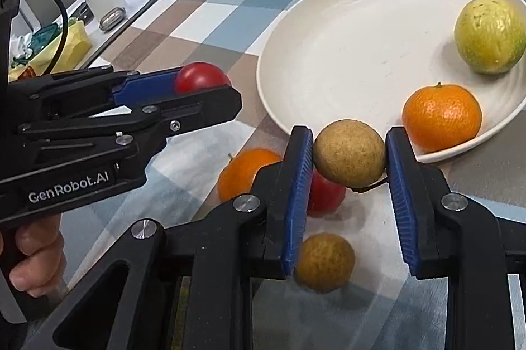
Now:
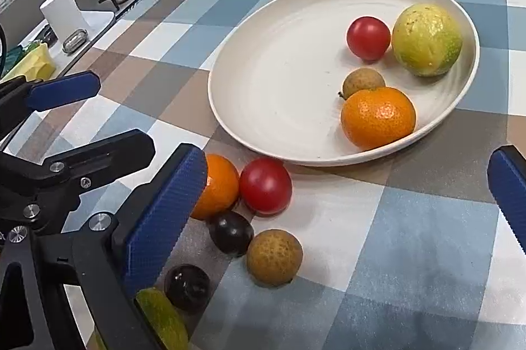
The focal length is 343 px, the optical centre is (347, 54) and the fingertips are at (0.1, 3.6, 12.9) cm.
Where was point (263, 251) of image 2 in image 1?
[314, 256]
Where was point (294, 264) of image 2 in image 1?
[346, 271]
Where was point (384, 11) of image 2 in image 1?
[444, 1]
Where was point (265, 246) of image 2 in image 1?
[317, 251]
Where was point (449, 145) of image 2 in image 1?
[511, 149]
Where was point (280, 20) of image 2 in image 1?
[333, 5]
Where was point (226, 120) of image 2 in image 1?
[275, 110]
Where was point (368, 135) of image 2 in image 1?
[435, 135]
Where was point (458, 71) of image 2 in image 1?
[520, 69]
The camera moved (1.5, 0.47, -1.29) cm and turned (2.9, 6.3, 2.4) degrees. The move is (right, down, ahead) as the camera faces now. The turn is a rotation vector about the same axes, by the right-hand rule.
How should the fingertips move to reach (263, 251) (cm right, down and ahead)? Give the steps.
Same point in image 1: (314, 256)
Lens distortion: large, but it mostly cancels out here
Corrected for the turn = (314, 256) rotated by (-2.9, -6.3, -2.4) degrees = (283, 286)
Disparity in y = 286 - 251 = 35 px
Pixels from centre = 286 - 54 = 232 px
Depth = (focal length × move down - pixels from centre × move ahead) / disparity = (343 × 0.47 - 232 × (-1.29)) / 35 = (161.21 - (-299.28)) / 35 = 460.49 / 35 = 13.2 cm
Right of the camera ≈ -3.8 cm
Down from the camera ≈ 8.9 cm
From the fingertips = (right, down, depth) - fingertips = (-3.8, 8.9, 13.2) - (0.1, 3.6, 12.9) = (-3.9, 5.3, 0.3) cm
Would the fingertips close on that exact spot? no
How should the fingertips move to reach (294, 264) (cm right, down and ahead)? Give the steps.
Same point in image 1: (346, 271)
Lens distortion: large, but it mostly cancels out here
Corrected for the turn = (346, 271) rotated by (-2.9, -6.3, -2.4) degrees = (317, 298)
Disparity in y = 298 - 264 = 34 px
Pixels from centre = 298 - 54 = 244 px
Depth = (focal length × move down - pixels from centre × move ahead) / disparity = (343 × 0.47 - 244 × (-1.29)) / 34 = (161.21 - (-314.76)) / 34 = 475.97 / 34 = 14.0 cm
Right of the camera ≈ -2.6 cm
Down from the camera ≈ 10.0 cm
From the fingertips = (right, down, depth) - fingertips = (-2.6, 10.0, 14.0) - (0.1, 3.6, 12.9) = (-2.7, 6.4, 1.1) cm
Would the fingertips close on that exact spot? no
